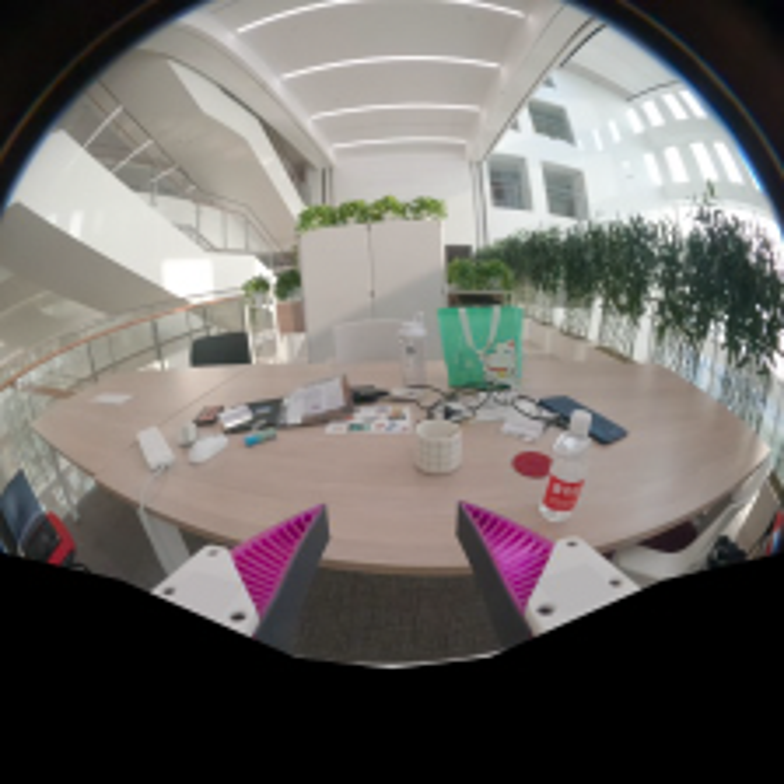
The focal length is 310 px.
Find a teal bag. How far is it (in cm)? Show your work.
Pixel: (484, 348)
Edges: (479, 310), (483, 384)
Span in the image = √((483 − 479)² + (384 − 310)²) = 74 px
Actual span ≈ 22.3 cm
Distance = focal length × actual span / span in the image = 310 × 22.3 / 74 = 93.4 cm
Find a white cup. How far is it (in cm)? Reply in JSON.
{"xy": [439, 442], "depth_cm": 51.9}
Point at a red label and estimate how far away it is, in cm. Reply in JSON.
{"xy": [558, 495], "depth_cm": 37.7}
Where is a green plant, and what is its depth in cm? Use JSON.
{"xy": [288, 288], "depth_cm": 322.5}
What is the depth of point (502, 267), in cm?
286.3
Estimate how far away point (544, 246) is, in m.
3.52
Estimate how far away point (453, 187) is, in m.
5.72
